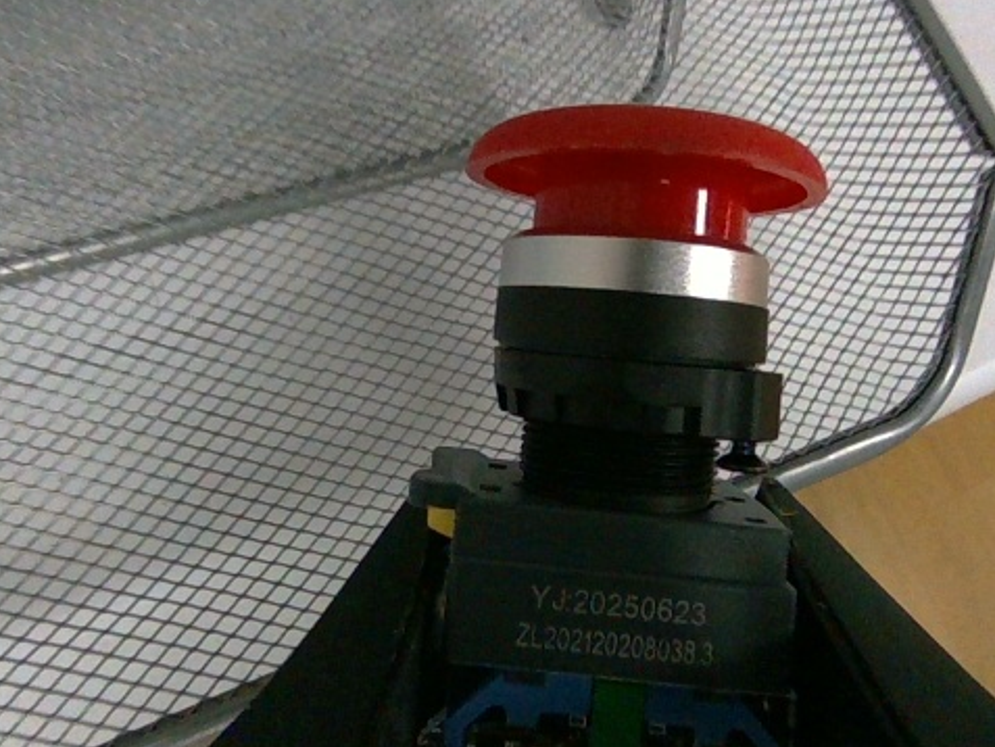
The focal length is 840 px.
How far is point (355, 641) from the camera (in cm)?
7.1
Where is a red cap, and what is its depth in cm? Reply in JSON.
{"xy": [633, 172], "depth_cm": 7.9}
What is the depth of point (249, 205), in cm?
23.2
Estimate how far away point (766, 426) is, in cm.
8.2
